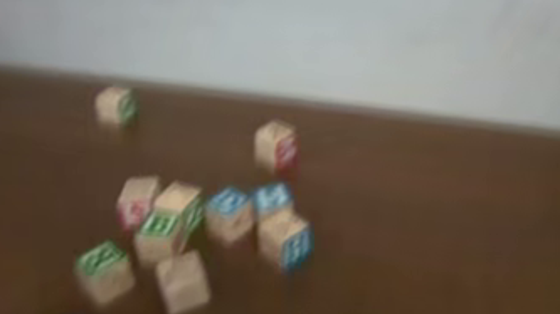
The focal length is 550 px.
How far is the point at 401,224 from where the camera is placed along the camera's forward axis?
487 mm

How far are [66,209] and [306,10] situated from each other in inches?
12.88

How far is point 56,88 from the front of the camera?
763 mm

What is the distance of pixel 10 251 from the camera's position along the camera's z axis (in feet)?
1.64

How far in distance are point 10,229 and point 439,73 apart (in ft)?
1.51

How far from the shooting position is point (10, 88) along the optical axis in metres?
0.77

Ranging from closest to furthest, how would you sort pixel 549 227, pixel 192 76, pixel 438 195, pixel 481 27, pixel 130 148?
pixel 549 227 → pixel 438 195 → pixel 481 27 → pixel 130 148 → pixel 192 76

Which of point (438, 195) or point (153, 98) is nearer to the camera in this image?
point (438, 195)

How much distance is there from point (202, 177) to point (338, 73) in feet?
0.69

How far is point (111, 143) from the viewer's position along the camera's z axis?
0.64 m

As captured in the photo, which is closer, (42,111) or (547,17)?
(547,17)

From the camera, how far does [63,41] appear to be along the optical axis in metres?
0.78

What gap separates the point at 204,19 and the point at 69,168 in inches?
9.21

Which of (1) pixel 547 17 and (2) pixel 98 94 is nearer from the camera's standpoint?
(1) pixel 547 17

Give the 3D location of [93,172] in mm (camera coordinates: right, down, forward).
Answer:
(-190, 15, 593)

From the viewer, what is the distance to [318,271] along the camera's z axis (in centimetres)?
44.9

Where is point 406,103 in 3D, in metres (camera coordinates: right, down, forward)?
(0.154, -0.065, 0.647)

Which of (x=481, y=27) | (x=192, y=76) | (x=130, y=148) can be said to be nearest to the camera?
(x=481, y=27)

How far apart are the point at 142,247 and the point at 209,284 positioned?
0.214ft

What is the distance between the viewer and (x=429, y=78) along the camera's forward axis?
0.62m

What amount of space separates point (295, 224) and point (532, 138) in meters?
0.31

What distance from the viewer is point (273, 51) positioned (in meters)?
0.67

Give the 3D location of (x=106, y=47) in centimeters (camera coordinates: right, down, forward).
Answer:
(-22.7, -14.6, 75.6)
